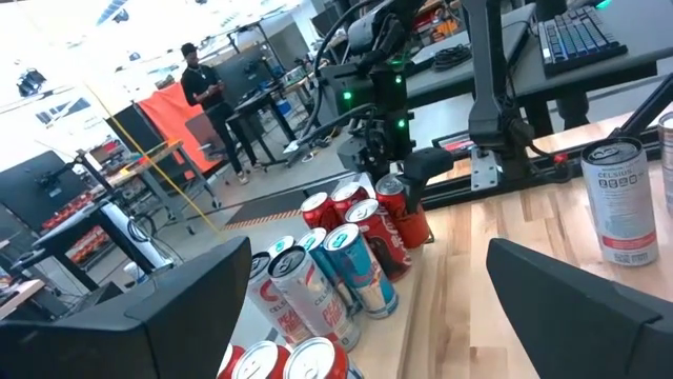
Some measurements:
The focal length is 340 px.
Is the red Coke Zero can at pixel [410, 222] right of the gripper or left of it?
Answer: right
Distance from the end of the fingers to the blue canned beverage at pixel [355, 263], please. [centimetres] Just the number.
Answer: 33.9
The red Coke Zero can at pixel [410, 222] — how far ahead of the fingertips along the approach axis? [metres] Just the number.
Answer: 0.394
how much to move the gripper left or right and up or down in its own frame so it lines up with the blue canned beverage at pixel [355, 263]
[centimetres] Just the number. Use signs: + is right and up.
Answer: [1.0, -18.1]
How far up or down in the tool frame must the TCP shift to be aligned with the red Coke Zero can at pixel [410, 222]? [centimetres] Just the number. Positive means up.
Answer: -17.3
